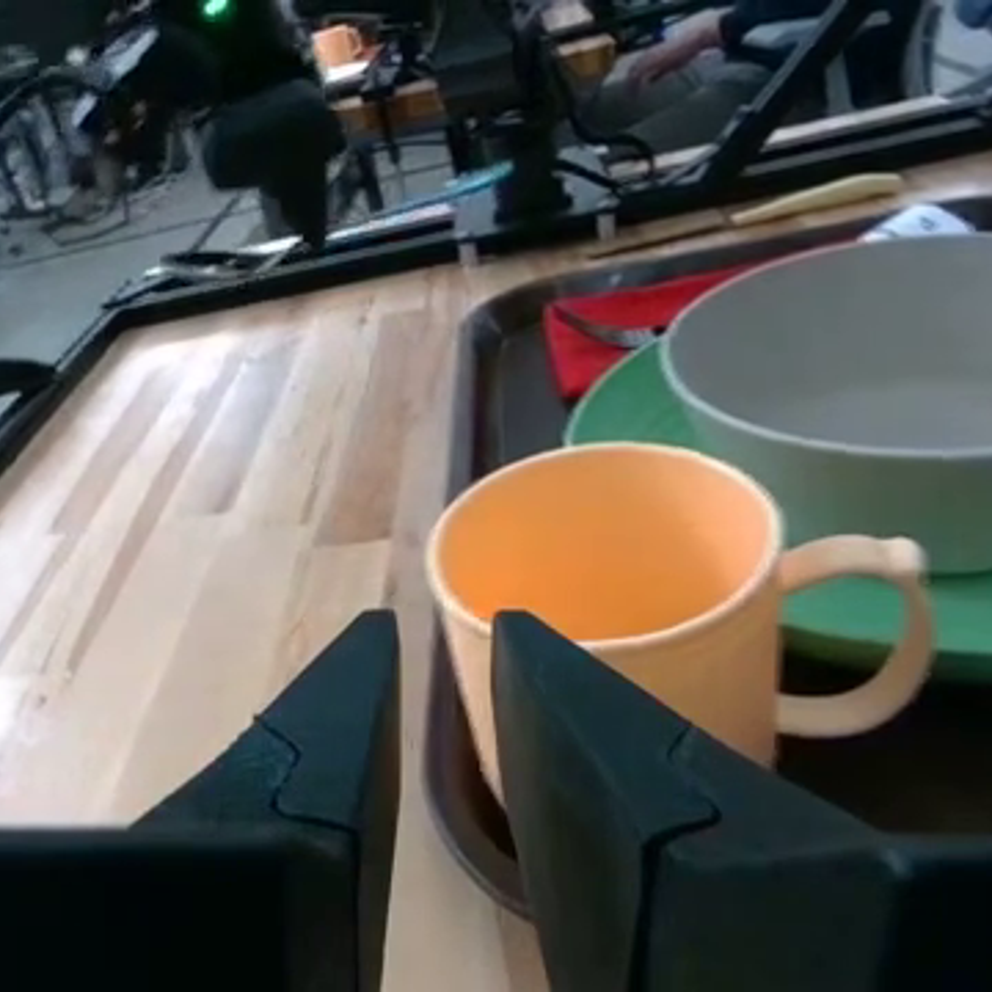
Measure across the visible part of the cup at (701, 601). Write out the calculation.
Actual size ≈ 11.2 cm
Opposite edges: (446, 633), (922, 575)
Size in pixels = √((922 − 446)² + (633 − 575)²) = 480 px
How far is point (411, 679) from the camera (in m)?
0.326
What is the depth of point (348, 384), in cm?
56.5
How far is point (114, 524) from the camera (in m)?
0.479
